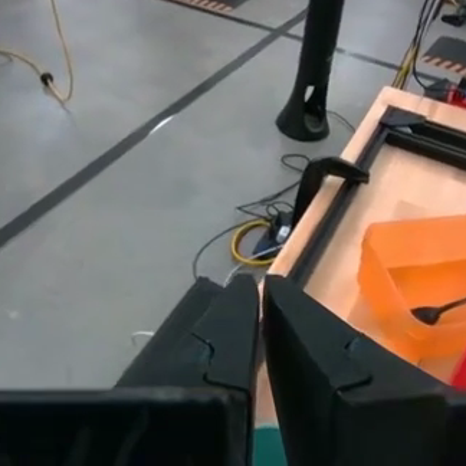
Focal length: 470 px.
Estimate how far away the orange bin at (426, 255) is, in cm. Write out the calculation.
True size ≈ 14.3 cm
Edges: (426, 219), (440, 357)
Apparent size = √((440 − 426)² + (357 − 219)²) = 139 px
Distance from the camera = focal length × true size ÷ apparent size = 470 × 14.3 ÷ 139 = 48.4 cm
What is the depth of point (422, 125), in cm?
71.2
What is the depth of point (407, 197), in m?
0.62
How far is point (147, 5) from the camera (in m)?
3.24
